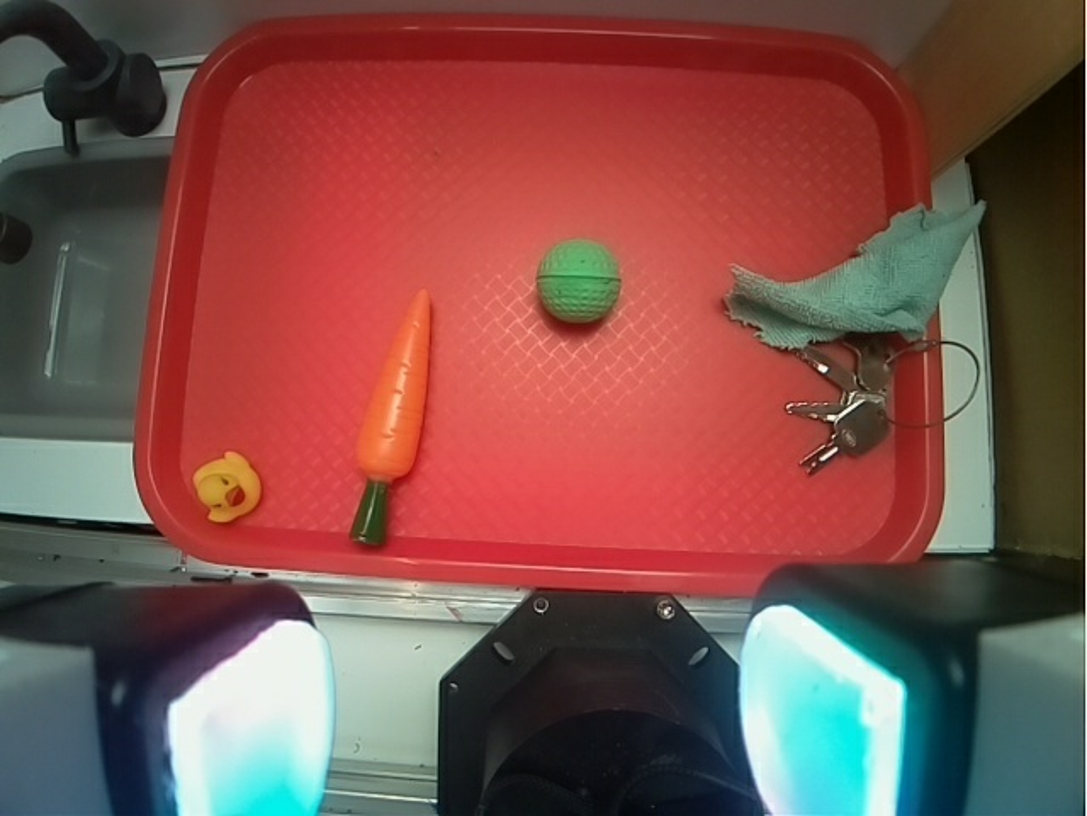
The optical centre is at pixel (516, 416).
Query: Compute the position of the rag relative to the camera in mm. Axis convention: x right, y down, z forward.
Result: (175, -69, 277)
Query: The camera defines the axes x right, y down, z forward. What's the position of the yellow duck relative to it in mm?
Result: (-151, 37, 285)
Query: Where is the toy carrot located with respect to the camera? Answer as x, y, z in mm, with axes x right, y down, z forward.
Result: (-61, -3, 281)
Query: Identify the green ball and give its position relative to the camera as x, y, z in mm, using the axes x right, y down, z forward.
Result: (31, -66, 276)
